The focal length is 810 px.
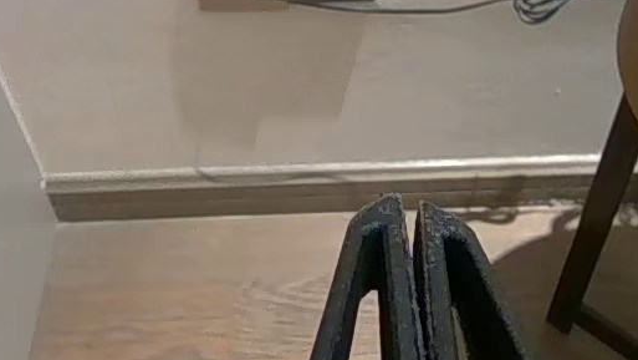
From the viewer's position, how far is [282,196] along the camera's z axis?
3.404 ft

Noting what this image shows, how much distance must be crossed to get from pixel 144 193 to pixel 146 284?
120 millimetres

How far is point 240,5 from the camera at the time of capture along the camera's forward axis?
824mm

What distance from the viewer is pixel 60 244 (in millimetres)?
1028

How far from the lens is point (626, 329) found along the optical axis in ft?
2.993

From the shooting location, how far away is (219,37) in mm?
855

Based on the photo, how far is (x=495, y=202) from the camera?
103.7 centimetres

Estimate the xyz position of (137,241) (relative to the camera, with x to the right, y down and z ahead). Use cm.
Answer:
(-23.1, 7.9, 103.2)

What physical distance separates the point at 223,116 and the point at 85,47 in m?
0.169

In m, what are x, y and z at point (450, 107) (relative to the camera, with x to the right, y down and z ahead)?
(0.154, -0.082, 0.939)

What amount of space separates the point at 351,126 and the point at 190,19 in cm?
22.9

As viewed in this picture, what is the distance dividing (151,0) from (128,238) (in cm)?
34.1

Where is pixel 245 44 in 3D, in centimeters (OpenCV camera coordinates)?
(-7.6, -14.0, 86.1)

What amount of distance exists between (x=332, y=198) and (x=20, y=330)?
40.7cm

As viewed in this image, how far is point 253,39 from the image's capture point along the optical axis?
2.817 ft

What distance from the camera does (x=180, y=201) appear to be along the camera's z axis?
103.8 cm

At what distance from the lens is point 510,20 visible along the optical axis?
0.845 meters

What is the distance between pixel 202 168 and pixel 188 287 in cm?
14.8
